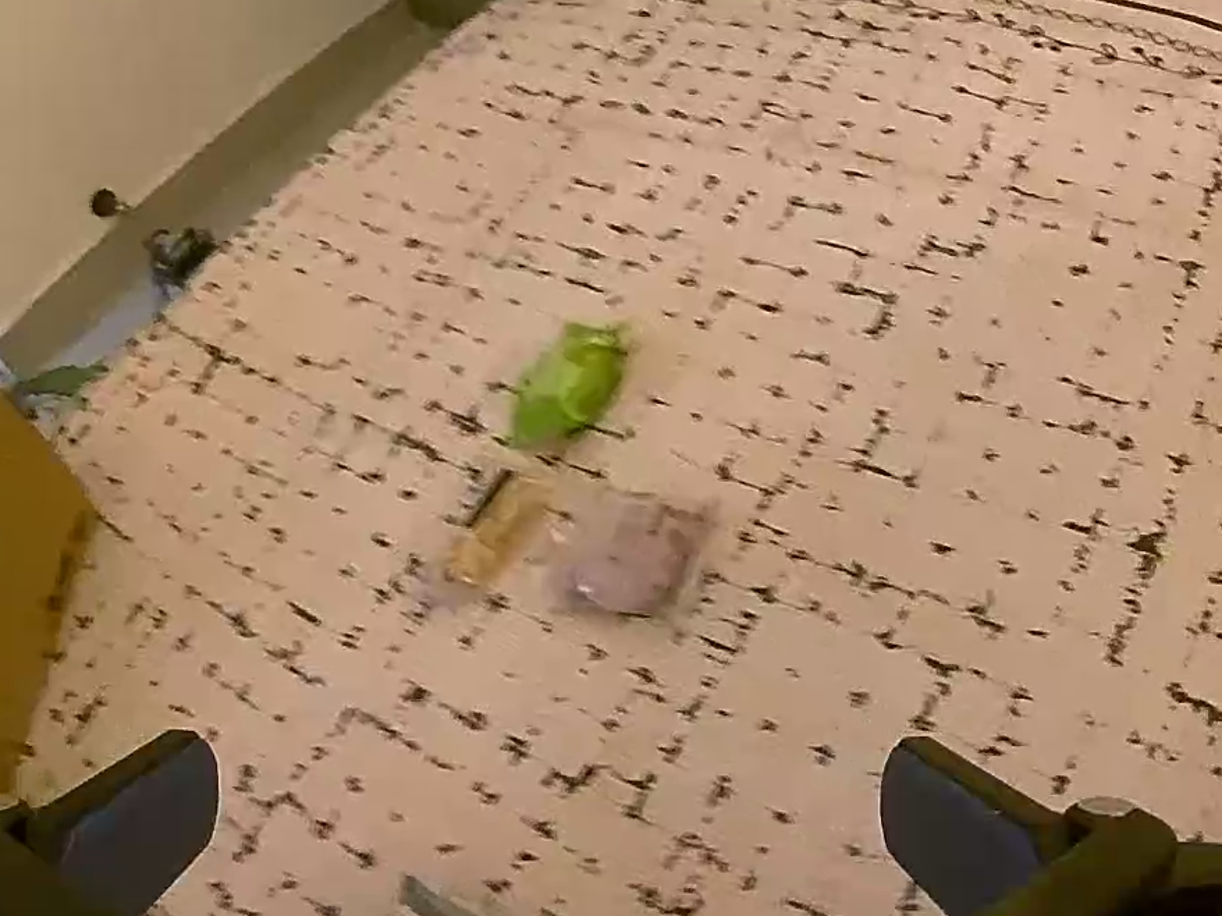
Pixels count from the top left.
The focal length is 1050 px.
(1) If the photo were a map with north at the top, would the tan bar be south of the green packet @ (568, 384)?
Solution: yes
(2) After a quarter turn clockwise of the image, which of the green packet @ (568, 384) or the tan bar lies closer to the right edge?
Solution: the green packet
